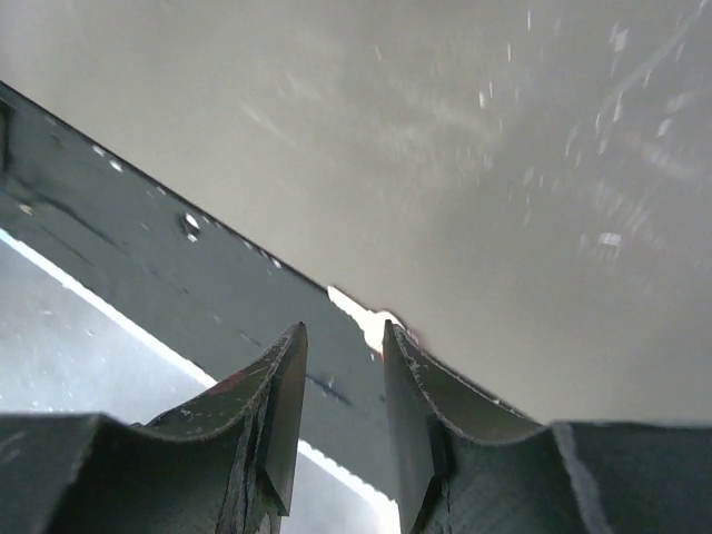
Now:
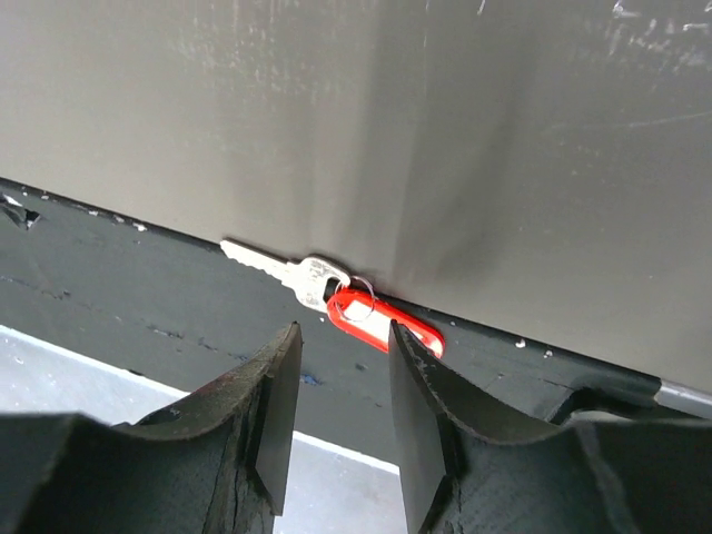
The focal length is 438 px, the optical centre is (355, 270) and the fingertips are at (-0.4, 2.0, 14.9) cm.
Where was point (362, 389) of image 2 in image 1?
[376, 414]
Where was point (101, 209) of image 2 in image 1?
[254, 245]
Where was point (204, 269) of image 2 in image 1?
[305, 301]
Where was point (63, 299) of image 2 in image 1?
[181, 294]
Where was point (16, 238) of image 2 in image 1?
[174, 243]
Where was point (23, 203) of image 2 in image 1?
[200, 224]
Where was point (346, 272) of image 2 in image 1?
[403, 327]
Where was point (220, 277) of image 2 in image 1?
[315, 309]
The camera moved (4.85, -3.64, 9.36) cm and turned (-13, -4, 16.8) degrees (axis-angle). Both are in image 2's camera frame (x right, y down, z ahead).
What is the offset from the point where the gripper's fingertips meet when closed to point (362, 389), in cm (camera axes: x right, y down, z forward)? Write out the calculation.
Same point in image 1: (376, 414)
Lens distortion: small
Corrected for the turn = (376, 414) rotated by (13, 4, -16.8) degrees = (430, 296)
Disparity in y = 296 - 389 = -93 px
Pixels from centre = 296 - 270 = 26 px
Depth = (focal length * move down - pixels from centre * move ahead) / disparity = (438 * (-3.64) - 26 * 9.36) / (-93) = (-1594.32 - 243.36) / (-93) = -1837.68 / (-93) = 19.8 cm
Right of the camera = (x - centre x) * depth / focal length = (362 - 355) * 19.8 / 438 = 0.3 cm
Down from the camera = (y - centre y) * depth / focal length = (389 - 270) * 19.8 / 438 = 5.4 cm
Offset = (right, down, depth) - fingertips = (0.3, 5.4, 19.8) - (-0.4, 2.0, 14.9) = (0.7, 3.4, 4.9) cm
Would the fingertips close on that exact spot? no
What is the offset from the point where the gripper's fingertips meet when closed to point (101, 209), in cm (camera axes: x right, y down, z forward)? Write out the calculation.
Same point in image 1: (254, 245)
Lens distortion: small
Corrected for the turn = (254, 245) rotated by (13, 4, -16.8) degrees = (265, 172)
Disparity in x = 265 - 101 = 164 px
Pixels from centre = 265 - 355 = -90 px
Depth = (focal length * move right - pixels from centre * move ahead) / disparity = (438 * 4.85 - (-90) * 9.36) / 164 = (2124.3 - (-842.4)) / 164 = 2966.7 / 164 = 18.1 cm
Right of the camera ~ -10.7 cm
Down from the camera ~ -2.5 cm
Offset = (right, down, depth) - fingertips = (-10.7, -2.5, 18.1) - (-0.4, 2.0, 14.9) = (-10.3, -4.5, 3.2) cm
Would the fingertips close on that exact spot? no
